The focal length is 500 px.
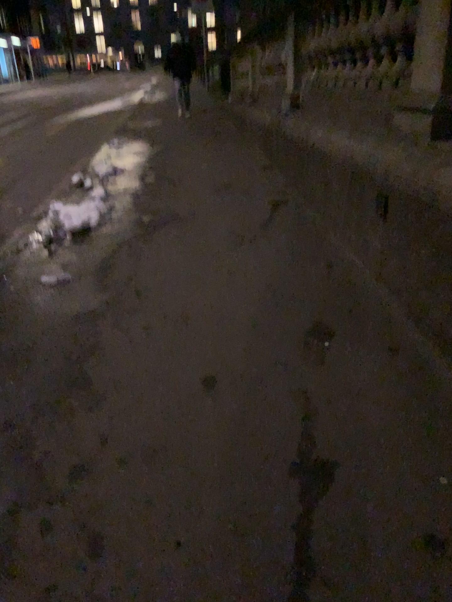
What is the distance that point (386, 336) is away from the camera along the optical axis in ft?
7.81

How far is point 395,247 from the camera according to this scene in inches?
93.5

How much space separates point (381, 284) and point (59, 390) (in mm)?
1714

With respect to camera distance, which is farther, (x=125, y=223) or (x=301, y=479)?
(x=125, y=223)

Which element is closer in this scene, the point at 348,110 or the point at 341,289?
the point at 341,289

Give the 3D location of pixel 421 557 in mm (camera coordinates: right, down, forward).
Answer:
(535, 717, 1360)

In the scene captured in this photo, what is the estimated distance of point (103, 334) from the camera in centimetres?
257

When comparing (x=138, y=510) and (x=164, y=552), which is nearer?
(x=164, y=552)

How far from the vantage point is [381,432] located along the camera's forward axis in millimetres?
1788

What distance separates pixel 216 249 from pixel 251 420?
178 centimetres

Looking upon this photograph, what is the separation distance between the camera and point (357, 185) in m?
2.91

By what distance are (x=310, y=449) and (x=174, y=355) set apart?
0.85 metres

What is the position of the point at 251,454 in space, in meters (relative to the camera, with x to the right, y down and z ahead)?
(0.09, 0.56, 1.74)

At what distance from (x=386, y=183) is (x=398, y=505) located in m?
1.57

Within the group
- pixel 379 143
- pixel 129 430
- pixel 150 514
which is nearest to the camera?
pixel 150 514

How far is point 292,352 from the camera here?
2295mm

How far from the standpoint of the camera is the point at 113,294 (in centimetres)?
293

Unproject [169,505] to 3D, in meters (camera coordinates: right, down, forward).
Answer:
(-0.18, 0.67, 1.58)

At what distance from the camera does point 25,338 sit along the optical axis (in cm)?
260

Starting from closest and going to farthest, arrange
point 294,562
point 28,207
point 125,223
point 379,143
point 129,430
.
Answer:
point 294,562 → point 129,430 → point 379,143 → point 125,223 → point 28,207

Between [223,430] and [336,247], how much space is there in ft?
5.80

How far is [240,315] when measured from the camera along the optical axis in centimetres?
264

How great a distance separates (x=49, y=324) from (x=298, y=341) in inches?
53.3
